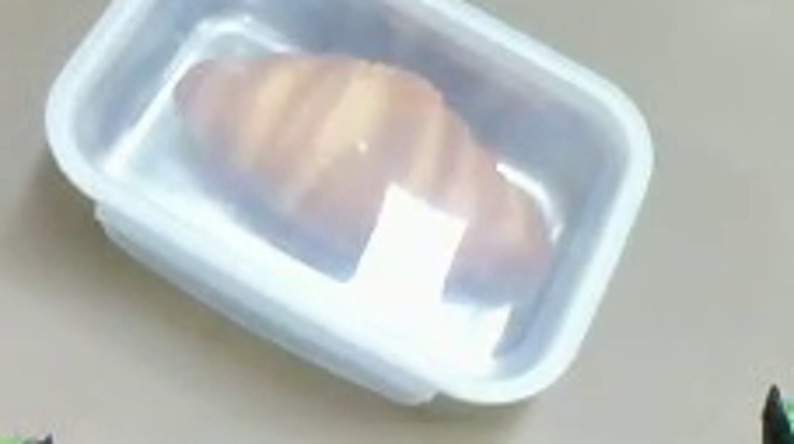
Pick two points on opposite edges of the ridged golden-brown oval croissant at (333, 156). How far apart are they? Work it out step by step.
Actual span ≈ 12.1 cm
Edges: (195, 133), (516, 187)
Apparent span = √((516 - 195)² + (187 - 133)²) = 326 px
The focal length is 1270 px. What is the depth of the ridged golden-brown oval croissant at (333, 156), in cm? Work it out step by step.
Distance from the camera = focal length × actual span / apparent span = 1270 × 12.1 / 326 = 47.1 cm
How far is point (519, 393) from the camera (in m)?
0.409
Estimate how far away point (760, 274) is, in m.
0.498
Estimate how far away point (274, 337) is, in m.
0.445
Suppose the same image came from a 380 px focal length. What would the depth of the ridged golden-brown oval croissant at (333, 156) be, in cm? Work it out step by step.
Distance from the camera = focal length × actual span / apparent span = 380 × 12.1 / 326 = 14.1 cm
